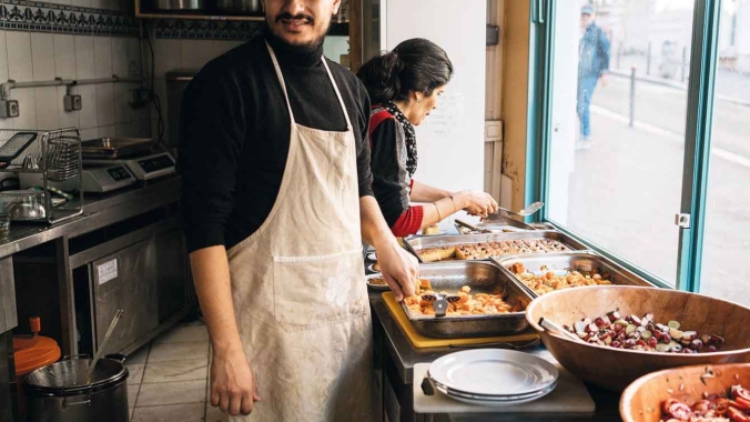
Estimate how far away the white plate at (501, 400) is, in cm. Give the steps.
Opposite edges: (446, 396), (548, 395)
True span ≈ 20.7 cm
Apparent span = √((548 - 446)² + (396 - 395)²) = 102 px
Focal length ≈ 800 px
Depth = focal length · true span / apparent span = 800 · 20.7 / 102 = 162.4 cm
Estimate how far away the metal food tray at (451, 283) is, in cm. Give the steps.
Opposite edges: (401, 303), (531, 299)
True span ≈ 39.4 cm
Apparent span = √((531 - 401)² + (303 - 299)²) = 130 px
Depth = focal length · true span / apparent span = 800 · 39.4 / 130 = 242.5 cm
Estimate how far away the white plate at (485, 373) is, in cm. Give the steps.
Opposite edges: (428, 373), (559, 373)
True span ≈ 29.1 cm
Apparent span = 559 - 428 = 131 px
Depth = focal length · true span / apparent span = 800 · 29.1 / 131 = 177.7 cm
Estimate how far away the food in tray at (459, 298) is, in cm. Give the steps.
Opposite edges: (416, 293), (523, 310)
True span ≈ 31.3 cm
Apparent span = √((523 - 416)² + (310 - 293)²) = 108 px
Depth = focal length · true span / apparent span = 800 · 31.3 / 108 = 231.9 cm
